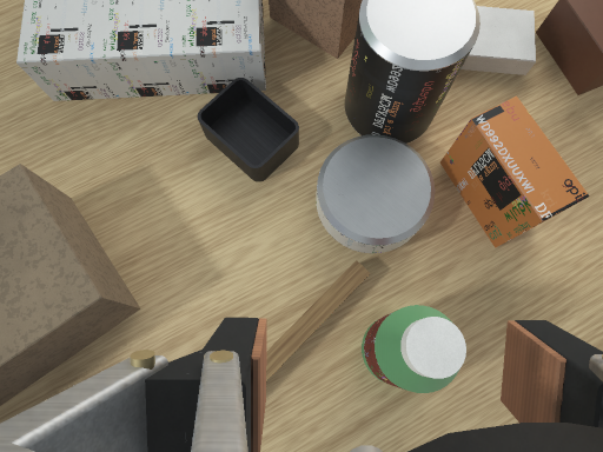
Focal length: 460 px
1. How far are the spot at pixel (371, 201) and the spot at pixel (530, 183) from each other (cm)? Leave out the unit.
10.1
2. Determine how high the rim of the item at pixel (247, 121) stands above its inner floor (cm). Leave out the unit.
2.5
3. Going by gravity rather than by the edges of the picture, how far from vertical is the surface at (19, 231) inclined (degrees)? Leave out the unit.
90
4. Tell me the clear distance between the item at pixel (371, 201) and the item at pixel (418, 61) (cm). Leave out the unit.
0.6
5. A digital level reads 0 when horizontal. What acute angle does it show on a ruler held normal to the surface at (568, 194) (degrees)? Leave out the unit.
90
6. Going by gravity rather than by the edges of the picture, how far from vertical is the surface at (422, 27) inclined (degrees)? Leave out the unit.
90
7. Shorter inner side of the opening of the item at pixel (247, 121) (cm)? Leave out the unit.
4.6
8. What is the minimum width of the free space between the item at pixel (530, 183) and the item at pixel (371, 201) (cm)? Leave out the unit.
2.4
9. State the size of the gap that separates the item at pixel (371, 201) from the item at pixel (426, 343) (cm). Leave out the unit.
4.6
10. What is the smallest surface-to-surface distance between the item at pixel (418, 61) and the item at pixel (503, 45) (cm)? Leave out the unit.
2.8
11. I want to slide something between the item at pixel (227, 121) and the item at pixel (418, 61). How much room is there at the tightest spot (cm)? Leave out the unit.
4.4
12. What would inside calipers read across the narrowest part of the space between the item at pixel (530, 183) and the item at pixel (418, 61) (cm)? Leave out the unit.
2.6
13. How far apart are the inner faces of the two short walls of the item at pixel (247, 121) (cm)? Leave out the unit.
6.3
